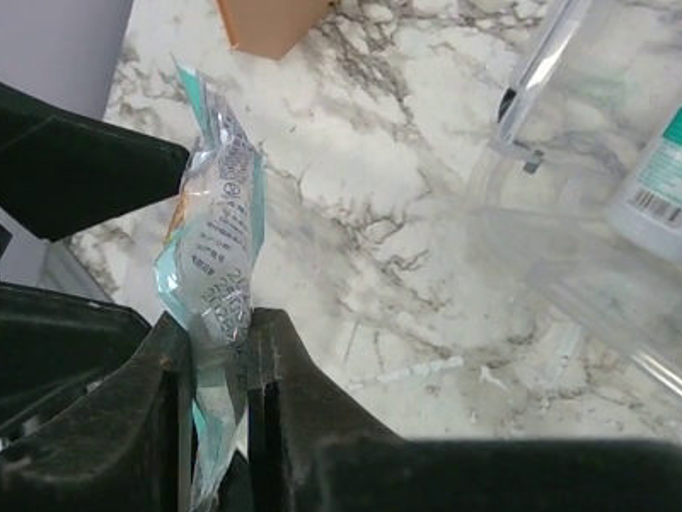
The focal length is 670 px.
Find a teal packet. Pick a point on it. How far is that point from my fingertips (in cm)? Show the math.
Where the fingertips would meet: at (226, 317), depth ≈ 14.9 cm
Teal packet: at (207, 258), depth ≈ 13.6 cm
Forward = object depth - fingertip depth = 13.6 - 14.9 = -1.3 cm
Right of the fingertips ≈ -0.3 cm
Down from the fingertips ≈ -1.4 cm
Distance = sqrt(forward^2 + right^2 + down^2) = sqrt((-1.3)^2 + (-0.3)^2 + (-1.4)^2) = 1.9 cm
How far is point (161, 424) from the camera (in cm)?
8.5
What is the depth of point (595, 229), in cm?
32.4
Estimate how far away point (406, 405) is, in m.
0.404
